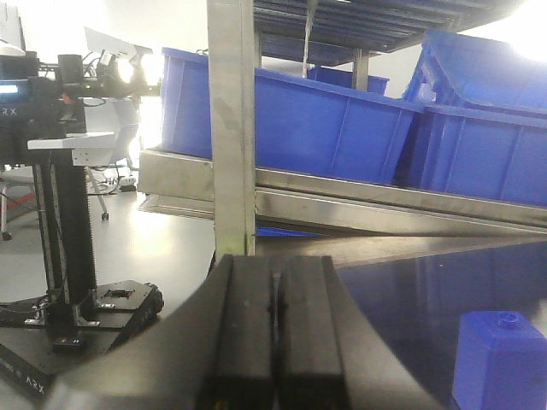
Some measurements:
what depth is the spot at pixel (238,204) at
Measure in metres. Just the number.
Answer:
0.633
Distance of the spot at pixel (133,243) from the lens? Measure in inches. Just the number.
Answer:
96.6
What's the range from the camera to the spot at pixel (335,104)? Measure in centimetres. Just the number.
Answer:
73.4
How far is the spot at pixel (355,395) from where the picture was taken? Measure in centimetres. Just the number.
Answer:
6.3
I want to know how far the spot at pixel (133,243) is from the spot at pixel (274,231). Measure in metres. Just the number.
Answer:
1.950
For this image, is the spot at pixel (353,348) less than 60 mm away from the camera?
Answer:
No.
